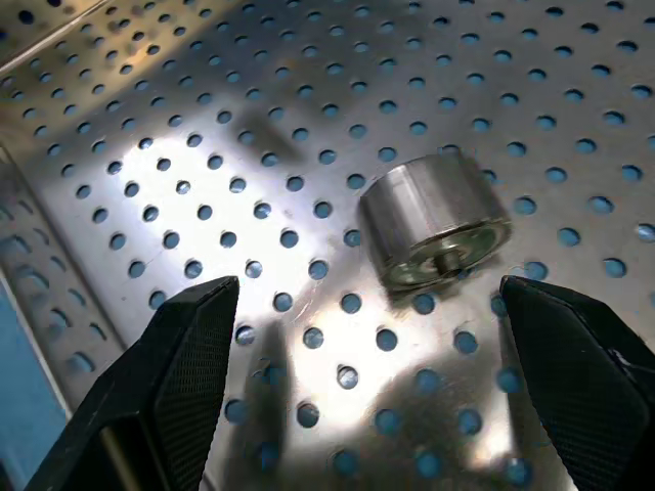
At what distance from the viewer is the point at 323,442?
0.344 feet

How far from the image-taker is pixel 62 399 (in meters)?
0.11

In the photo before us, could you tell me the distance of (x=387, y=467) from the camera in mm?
100

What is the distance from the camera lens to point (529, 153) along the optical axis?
0.13m

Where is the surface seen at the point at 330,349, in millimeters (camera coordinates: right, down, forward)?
(2, 29, 114)

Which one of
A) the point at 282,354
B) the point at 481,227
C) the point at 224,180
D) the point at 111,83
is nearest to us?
the point at 481,227

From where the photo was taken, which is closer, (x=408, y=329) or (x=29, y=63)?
(x=408, y=329)

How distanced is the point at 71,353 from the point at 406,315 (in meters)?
0.10

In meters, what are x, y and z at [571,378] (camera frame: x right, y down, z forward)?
(0.046, 0.024, 0.073)

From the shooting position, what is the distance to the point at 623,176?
121 millimetres

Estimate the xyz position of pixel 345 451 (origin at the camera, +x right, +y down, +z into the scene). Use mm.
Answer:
(6, 53, 103)

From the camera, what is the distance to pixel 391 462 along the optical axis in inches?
3.96

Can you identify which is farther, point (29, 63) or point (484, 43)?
point (29, 63)

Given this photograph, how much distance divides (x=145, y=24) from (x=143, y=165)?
82mm

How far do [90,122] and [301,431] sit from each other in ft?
0.49

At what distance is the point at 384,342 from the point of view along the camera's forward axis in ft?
0.37

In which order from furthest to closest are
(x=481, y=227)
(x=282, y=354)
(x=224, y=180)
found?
1. (x=224, y=180)
2. (x=282, y=354)
3. (x=481, y=227)

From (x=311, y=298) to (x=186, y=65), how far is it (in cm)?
11.9

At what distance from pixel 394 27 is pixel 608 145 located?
0.298 feet

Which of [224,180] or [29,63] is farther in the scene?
[29,63]

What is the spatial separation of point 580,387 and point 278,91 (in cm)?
13.6

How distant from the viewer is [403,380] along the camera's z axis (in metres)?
0.11

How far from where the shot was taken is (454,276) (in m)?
0.12
